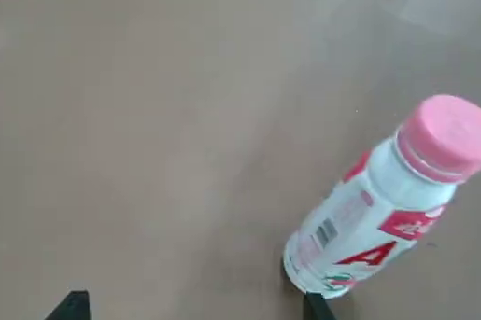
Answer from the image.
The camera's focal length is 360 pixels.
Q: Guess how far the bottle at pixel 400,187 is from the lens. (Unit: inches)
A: It's 7.3 in away.
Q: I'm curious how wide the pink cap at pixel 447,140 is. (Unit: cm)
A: roughly 4.0 cm
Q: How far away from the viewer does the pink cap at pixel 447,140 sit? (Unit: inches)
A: Roughly 6.4 in from the viewpoint.
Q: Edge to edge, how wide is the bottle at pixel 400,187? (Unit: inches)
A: Looks like 2.1 in.
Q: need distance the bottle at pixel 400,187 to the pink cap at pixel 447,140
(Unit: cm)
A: It's about 3.3 cm.
